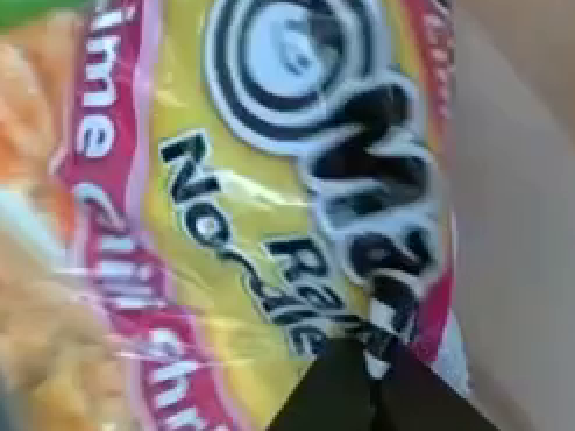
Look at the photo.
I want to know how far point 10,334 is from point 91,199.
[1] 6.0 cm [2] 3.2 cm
[2]
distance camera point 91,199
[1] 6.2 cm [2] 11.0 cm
[2]
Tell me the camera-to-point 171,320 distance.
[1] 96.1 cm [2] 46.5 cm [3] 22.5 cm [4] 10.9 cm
[4]
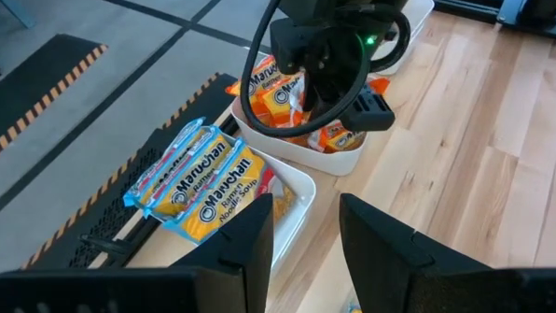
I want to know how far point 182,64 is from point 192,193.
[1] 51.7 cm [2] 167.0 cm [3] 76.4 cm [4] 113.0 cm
[2]
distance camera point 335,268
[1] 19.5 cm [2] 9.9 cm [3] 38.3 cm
[3]
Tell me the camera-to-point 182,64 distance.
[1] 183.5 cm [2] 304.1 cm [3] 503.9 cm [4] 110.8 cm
[1]
